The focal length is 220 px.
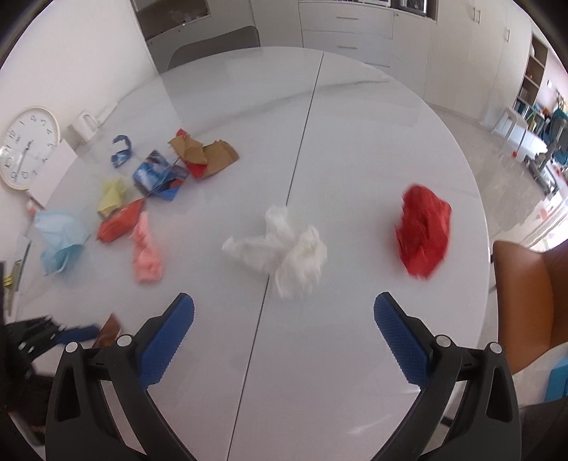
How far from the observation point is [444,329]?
13.1 centimetres

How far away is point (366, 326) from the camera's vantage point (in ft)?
0.478

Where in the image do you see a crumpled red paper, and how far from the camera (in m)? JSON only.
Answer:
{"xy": [424, 231], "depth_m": 0.143}

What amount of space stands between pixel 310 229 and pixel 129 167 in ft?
1.075

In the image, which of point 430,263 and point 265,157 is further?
point 265,157

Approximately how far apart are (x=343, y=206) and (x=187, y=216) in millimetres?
160

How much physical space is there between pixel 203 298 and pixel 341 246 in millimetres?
126

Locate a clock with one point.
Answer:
(25, 147)

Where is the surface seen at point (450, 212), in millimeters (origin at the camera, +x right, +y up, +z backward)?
(132, 17, -135)

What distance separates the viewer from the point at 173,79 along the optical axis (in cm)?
53.8

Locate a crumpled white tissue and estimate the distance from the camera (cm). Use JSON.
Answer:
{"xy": [284, 245], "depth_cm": 16.2}

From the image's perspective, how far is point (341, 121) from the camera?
26.8 centimetres

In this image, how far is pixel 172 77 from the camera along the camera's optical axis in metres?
0.555

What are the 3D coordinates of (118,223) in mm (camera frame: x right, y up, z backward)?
(-199, 13, -210)

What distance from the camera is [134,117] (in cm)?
42.1

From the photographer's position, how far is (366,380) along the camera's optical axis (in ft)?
0.411

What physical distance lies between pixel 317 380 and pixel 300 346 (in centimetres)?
3.0

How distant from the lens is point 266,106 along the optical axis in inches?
12.28

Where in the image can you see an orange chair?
(529, 298)

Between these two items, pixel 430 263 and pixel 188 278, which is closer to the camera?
pixel 430 263

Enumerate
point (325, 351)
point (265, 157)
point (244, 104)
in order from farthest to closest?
point (244, 104), point (265, 157), point (325, 351)
